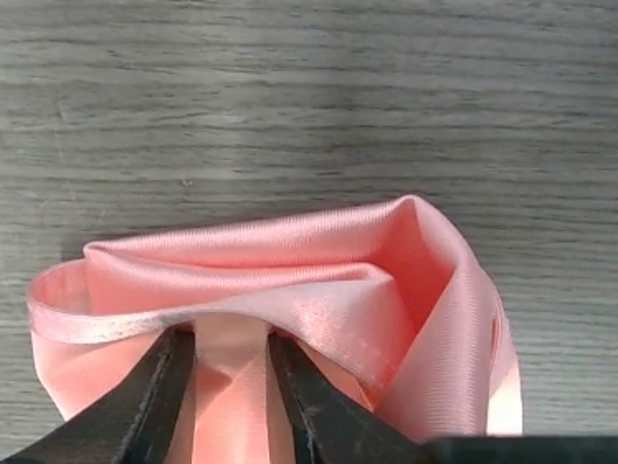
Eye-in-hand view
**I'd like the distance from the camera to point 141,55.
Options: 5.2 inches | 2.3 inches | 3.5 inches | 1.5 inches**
5.2 inches

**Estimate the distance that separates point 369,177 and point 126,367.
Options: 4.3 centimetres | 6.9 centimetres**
6.9 centimetres

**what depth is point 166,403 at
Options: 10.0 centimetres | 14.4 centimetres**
10.0 centimetres

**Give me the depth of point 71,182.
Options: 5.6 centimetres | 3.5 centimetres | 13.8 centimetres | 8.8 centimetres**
13.8 centimetres

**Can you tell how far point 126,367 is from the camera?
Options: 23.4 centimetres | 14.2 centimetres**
14.2 centimetres

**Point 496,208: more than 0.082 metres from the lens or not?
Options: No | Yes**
Yes

